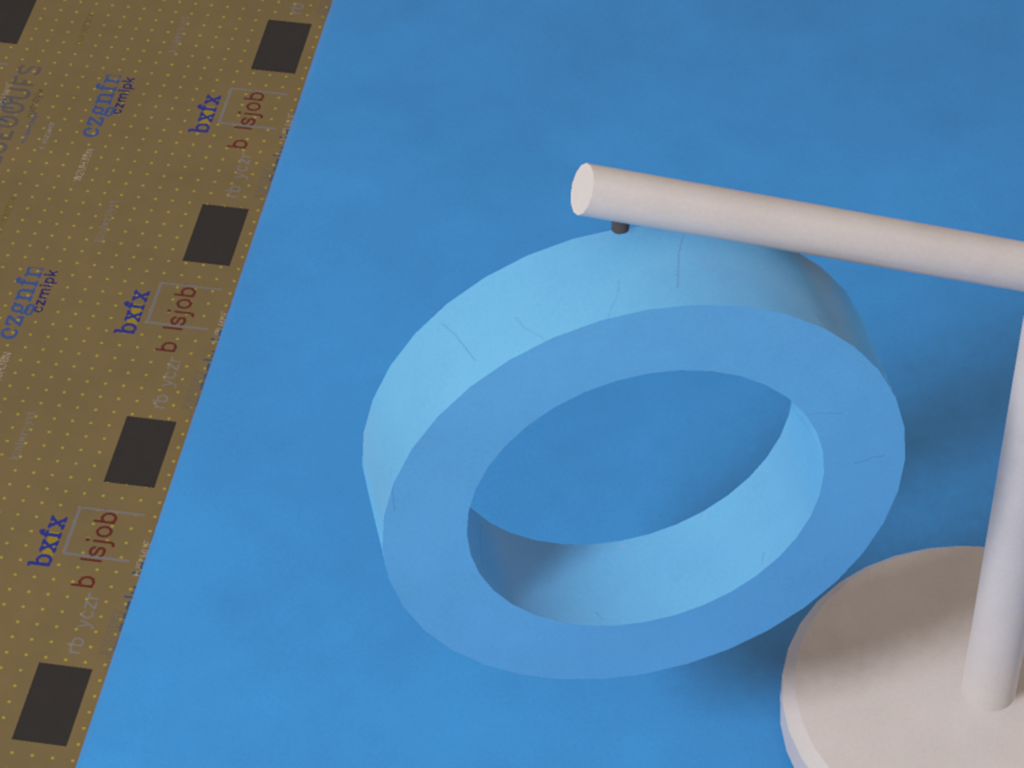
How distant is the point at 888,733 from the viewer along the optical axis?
0.725m

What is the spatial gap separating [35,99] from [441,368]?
1.773m

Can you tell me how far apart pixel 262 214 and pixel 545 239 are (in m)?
0.083

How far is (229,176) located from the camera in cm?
226.0

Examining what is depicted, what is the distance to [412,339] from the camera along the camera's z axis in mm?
611

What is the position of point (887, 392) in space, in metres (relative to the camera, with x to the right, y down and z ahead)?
(0.077, 0.002, 0.616)

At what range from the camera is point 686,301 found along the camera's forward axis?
0.588 meters

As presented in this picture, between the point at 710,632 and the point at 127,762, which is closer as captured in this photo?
the point at 710,632

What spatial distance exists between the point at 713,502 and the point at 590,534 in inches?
1.36

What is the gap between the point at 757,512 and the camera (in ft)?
2.152

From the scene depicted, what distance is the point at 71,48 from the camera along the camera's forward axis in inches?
93.20

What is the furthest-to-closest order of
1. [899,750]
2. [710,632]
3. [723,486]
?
1. [723,486]
2. [899,750]
3. [710,632]

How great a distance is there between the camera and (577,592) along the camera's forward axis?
655 millimetres

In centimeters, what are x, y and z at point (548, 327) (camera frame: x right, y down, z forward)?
(0.7, -1.1, 58.7)

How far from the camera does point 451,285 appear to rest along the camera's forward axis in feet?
2.811

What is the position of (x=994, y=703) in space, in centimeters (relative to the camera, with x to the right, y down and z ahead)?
(11.6, 7.7, 72.8)

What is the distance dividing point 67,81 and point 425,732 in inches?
65.32

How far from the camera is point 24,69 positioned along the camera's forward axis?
7.706 feet

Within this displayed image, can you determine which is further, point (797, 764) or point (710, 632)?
point (797, 764)

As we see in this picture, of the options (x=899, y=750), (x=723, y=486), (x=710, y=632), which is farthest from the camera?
(x=723, y=486)

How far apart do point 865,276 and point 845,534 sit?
0.226 metres

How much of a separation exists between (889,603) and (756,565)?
11.4cm

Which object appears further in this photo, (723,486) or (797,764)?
(723,486)
